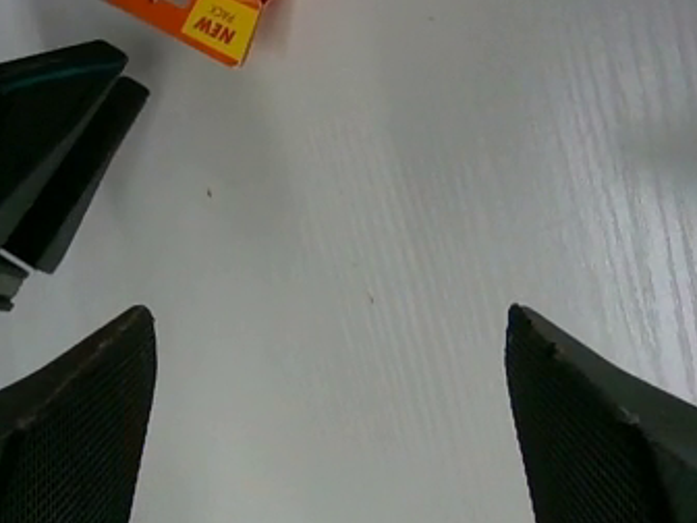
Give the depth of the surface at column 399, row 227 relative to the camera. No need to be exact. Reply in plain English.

The distance from the camera to the surface at column 399, row 227 is 25 cm.

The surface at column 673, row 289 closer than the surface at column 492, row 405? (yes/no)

Yes.

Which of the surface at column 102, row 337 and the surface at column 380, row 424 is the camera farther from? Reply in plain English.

Looking at the surface at column 102, row 337 and the surface at column 380, row 424, the one further back is the surface at column 380, row 424.

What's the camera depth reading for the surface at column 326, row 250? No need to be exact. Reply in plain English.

The range from the camera to the surface at column 326, row 250 is 28 cm.

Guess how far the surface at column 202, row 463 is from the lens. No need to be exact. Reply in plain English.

The picture puts the surface at column 202, row 463 at a depth of 36 cm.

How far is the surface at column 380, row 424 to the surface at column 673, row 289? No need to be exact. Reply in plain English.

Taking depth into account, the surface at column 380, row 424 and the surface at column 673, row 289 are 12 cm apart.

